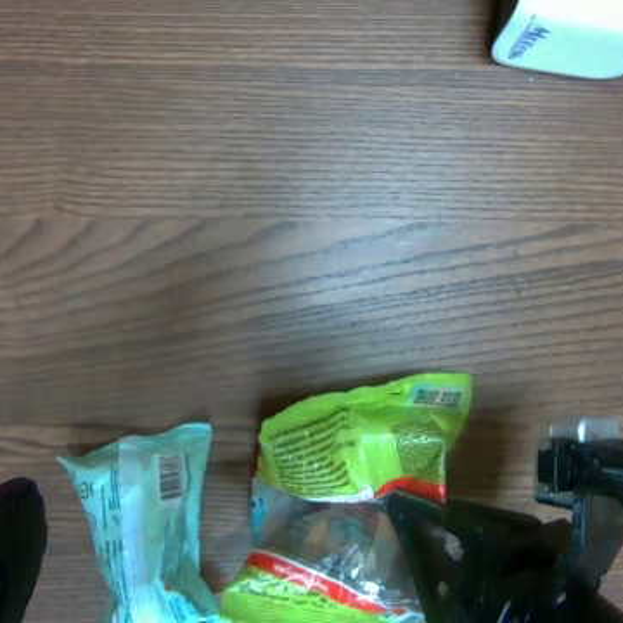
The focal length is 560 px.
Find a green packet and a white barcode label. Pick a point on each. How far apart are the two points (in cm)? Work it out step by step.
Green packet: at (355, 443), depth ≈ 30.7 cm
White barcode label: at (170, 464), depth ≈ 31.7 cm
Gap in the image plane ≈ 10.5 cm
Depth gap = 31.7 - 30.7 = 1.0 cm
Distance = √(gap in the image plane² + depth gap²) = √(10.5² + 1.0²) = 10.5 cm
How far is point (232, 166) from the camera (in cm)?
33.5
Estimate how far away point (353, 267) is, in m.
0.344
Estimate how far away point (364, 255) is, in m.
0.344
